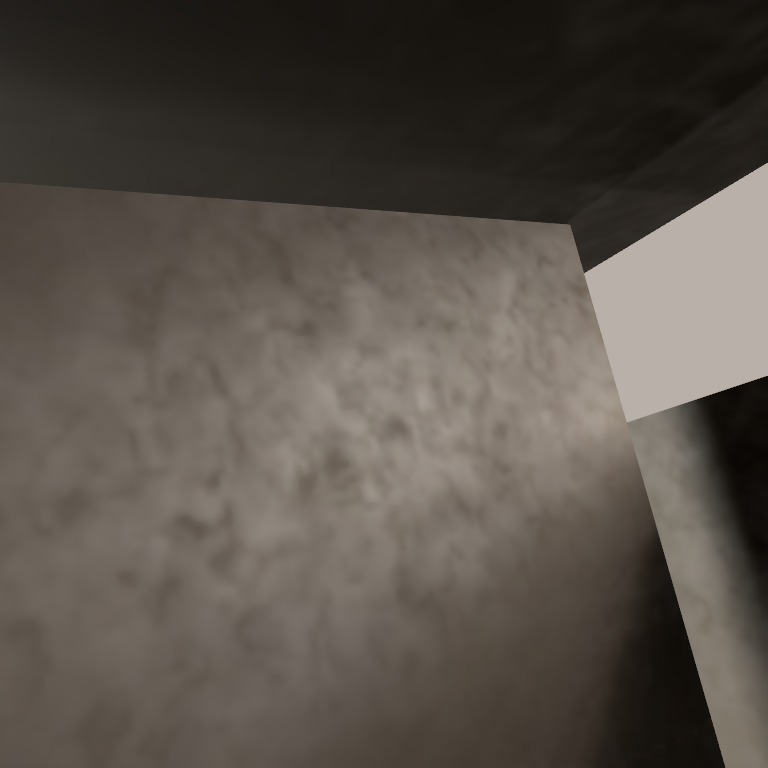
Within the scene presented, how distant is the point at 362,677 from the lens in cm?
49.3

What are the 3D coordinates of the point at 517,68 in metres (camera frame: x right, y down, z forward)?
(0.103, -0.243, 0.553)

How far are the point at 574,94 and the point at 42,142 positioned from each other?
42.3 centimetres

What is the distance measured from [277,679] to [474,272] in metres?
0.383

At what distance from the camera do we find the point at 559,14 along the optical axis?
50.3 cm

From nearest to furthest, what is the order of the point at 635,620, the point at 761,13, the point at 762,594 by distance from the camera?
the point at 761,13, the point at 635,620, the point at 762,594

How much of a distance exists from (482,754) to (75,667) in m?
0.290

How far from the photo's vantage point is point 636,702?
59.8 centimetres

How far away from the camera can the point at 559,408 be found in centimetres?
65.7

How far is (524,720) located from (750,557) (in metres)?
0.298

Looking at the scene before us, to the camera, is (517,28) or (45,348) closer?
(45,348)

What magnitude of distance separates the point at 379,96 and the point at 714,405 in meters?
0.441

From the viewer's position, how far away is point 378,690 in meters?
0.496

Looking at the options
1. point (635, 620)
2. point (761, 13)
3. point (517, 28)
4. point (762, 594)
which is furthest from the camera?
point (762, 594)

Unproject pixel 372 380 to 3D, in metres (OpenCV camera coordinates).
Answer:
(-0.009, -0.003, 0.569)

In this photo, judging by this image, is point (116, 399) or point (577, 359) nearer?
point (116, 399)

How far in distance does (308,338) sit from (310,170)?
0.571 feet

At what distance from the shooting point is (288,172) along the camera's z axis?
63.0cm

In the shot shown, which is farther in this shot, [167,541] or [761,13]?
[761,13]

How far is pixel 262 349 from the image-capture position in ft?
1.744

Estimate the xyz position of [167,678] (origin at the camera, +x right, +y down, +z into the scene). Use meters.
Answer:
(-0.131, 0.179, 0.435)

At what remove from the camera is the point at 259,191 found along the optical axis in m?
0.651

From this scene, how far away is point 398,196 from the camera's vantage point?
714mm
